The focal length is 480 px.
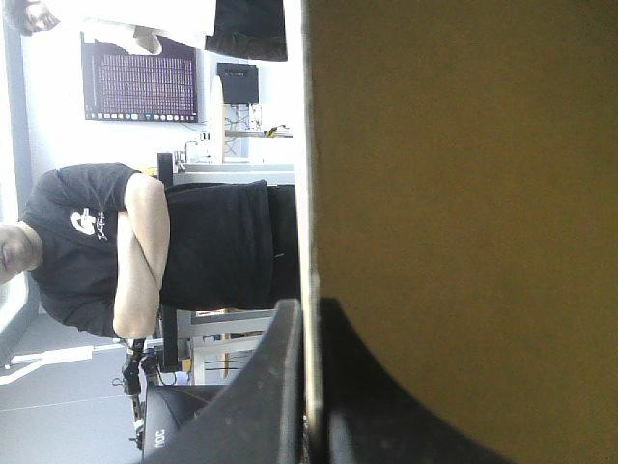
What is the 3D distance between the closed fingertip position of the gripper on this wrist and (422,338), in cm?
4.7

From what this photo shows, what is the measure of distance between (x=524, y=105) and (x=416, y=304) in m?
0.070

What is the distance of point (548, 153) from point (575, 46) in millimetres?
34

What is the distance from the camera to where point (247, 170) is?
1.839 meters

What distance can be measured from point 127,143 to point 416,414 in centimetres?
469.4

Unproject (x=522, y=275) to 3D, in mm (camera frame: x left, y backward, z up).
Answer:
(-68, -150, -21)

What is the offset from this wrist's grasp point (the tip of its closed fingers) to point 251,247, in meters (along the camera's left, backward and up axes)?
(0.131, -1.034, -0.065)

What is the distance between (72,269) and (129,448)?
2.572m

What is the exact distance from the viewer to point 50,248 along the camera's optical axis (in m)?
1.083

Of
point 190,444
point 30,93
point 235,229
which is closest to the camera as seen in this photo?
point 190,444

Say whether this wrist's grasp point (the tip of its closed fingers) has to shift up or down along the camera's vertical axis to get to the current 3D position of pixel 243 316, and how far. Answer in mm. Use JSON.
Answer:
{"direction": "down", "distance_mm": 382}

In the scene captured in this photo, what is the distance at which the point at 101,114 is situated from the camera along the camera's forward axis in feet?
14.228

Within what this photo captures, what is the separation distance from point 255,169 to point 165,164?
0.404m

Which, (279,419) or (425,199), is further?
(425,199)

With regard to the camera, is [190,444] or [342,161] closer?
[190,444]

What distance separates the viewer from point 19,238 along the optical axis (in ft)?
3.382

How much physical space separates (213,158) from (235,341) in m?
1.778

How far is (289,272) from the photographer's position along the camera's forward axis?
1.206 metres

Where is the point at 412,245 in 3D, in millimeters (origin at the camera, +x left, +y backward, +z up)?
(-33, -148, -11)

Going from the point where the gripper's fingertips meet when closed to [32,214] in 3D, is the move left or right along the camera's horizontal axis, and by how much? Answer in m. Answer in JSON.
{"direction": "left", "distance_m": 0.618}

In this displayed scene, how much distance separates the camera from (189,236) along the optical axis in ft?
3.675

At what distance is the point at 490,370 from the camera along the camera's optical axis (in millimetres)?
150

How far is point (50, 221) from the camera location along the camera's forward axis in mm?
1083

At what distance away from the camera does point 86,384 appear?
3.650 m

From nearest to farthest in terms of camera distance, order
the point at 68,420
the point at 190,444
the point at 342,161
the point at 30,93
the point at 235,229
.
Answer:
the point at 190,444
the point at 342,161
the point at 235,229
the point at 68,420
the point at 30,93

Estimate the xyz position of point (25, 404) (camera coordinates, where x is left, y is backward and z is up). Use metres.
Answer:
(2.014, -3.476, -1.416)

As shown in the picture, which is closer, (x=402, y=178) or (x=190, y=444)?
(x=190, y=444)
